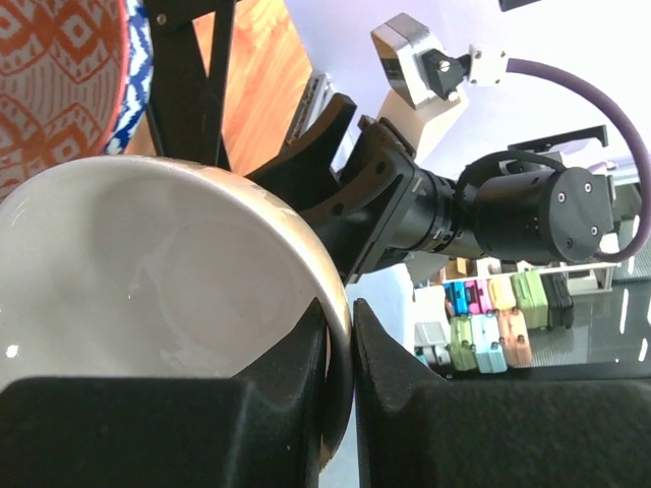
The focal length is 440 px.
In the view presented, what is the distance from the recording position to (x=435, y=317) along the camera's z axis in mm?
3701

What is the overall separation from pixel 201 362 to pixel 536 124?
27.71 inches

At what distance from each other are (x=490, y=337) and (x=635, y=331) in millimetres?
1338

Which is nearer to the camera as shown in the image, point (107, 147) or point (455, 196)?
point (107, 147)

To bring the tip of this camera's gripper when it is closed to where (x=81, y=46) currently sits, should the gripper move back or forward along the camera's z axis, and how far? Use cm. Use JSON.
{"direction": "forward", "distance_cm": 3.2}

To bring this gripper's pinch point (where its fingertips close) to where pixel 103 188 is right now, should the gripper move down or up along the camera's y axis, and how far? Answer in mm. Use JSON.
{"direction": "up", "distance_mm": 37}

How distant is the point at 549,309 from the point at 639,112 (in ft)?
12.098

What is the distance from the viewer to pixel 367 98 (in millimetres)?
719

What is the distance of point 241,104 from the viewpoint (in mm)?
433

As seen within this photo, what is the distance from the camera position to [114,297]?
0.164m

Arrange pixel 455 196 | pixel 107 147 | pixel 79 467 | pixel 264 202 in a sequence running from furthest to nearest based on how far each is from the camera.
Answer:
pixel 455 196, pixel 107 147, pixel 264 202, pixel 79 467

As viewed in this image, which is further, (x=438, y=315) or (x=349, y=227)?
(x=438, y=315)

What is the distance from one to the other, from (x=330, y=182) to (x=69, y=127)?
165mm

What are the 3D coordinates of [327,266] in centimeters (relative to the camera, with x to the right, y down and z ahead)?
(0.1, 0.6, 12.1)

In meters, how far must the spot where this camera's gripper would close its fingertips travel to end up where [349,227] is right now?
0.110

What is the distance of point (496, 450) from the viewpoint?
0.100ft

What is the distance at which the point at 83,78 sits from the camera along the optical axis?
0.184 m

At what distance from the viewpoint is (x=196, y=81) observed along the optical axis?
0.856 ft

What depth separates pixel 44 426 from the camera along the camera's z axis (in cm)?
3.3

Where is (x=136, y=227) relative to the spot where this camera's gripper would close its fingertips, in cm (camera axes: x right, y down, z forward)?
(-7.0, -2.6, 0.5)

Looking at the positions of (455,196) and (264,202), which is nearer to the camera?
(264,202)

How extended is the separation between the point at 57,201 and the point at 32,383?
11.5 centimetres

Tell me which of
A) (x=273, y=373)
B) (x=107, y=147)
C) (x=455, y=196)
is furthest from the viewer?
(x=455, y=196)

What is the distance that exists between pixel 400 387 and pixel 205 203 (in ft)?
0.309

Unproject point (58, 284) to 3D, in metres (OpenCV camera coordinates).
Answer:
(-0.090, 0.014, 0.151)

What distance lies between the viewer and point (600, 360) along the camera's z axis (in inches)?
149.43

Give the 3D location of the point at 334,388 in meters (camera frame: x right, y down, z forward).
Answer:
(0.002, 0.038, 0.114)
